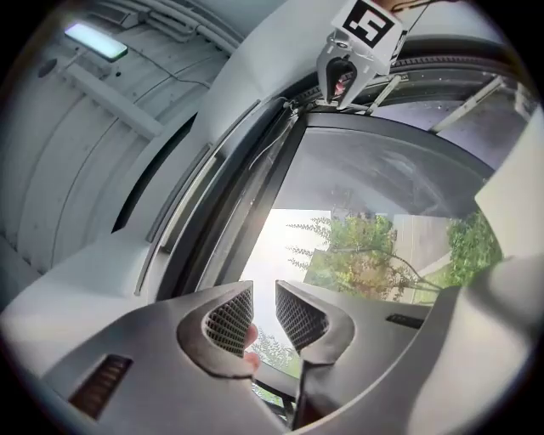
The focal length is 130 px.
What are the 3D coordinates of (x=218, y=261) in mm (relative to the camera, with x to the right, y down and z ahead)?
(-93, 80, 219)

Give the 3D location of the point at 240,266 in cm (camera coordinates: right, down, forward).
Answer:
(-5.8, 9.7, 24.2)

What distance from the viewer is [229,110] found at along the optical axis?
0.499 meters

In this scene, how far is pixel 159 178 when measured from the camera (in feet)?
2.083

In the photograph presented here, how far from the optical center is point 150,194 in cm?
61.0

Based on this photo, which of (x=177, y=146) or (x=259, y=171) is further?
(x=177, y=146)

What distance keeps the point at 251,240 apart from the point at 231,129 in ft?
1.113

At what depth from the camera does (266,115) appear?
0.995 ft

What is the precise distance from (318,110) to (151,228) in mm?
998

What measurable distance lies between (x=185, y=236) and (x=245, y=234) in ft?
0.366

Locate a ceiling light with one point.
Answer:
(94,40)

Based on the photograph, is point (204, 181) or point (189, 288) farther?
point (204, 181)

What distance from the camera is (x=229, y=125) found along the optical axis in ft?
1.946

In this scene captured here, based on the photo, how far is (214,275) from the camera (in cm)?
21.4

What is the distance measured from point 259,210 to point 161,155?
99.7cm

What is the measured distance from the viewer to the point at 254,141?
0.889 ft

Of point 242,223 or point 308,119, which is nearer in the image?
point 242,223

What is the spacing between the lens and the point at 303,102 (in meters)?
0.316
